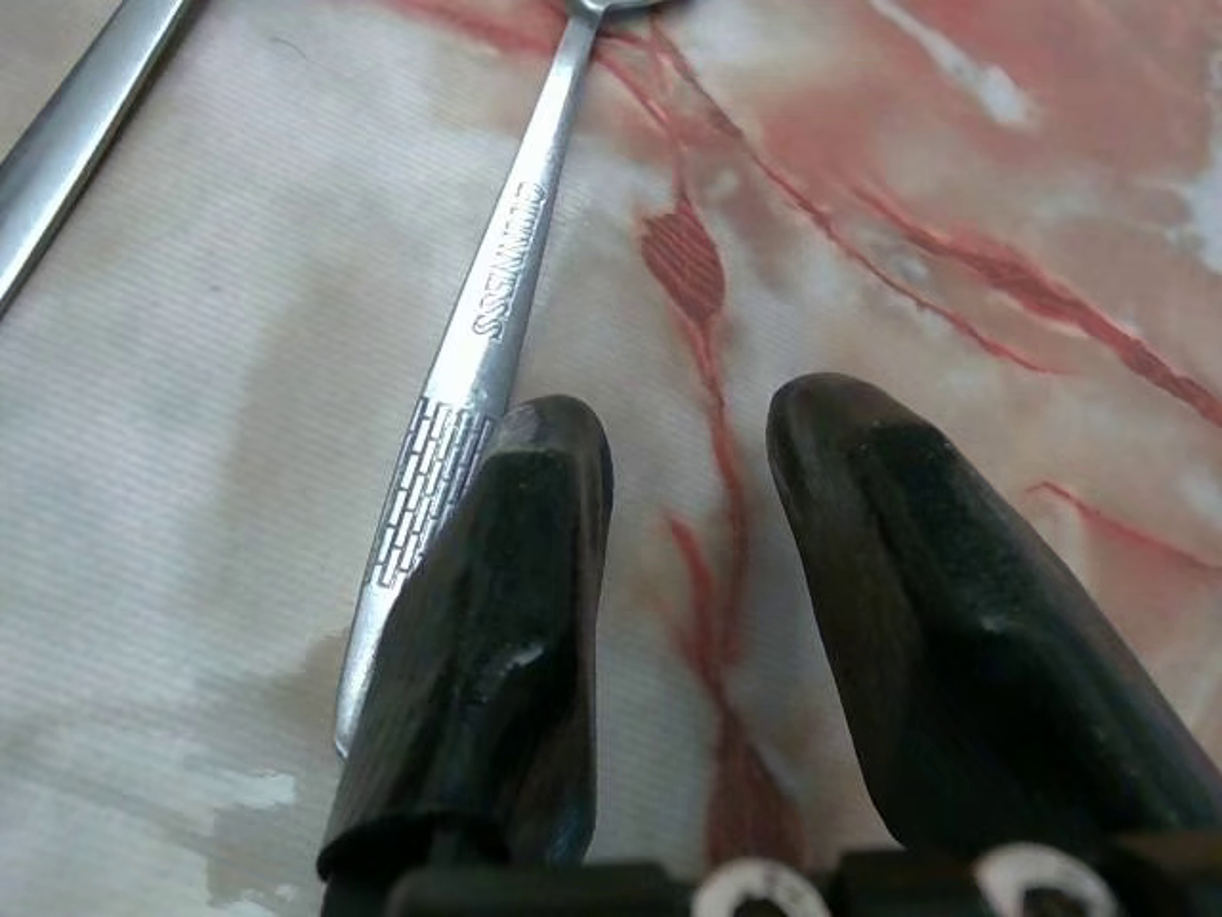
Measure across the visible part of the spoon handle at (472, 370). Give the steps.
Physical size ~ 1.1 cm
Edges: (436, 356), (511, 385)
Size in pixels = sqrt((511 - 436)**2 + (385 - 356)**2) = 80 px
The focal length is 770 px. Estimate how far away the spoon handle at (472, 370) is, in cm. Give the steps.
Depth = focal length * physical size / size in pixels = 770 * 1.1 / 80 = 10.6 cm
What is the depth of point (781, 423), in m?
0.110
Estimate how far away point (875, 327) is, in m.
0.133
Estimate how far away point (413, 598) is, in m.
0.080
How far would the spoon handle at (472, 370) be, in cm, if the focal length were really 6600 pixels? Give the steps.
Depth = focal length * physical size / size in pixels = 6600 * 1.1 / 80 = 90.8 cm
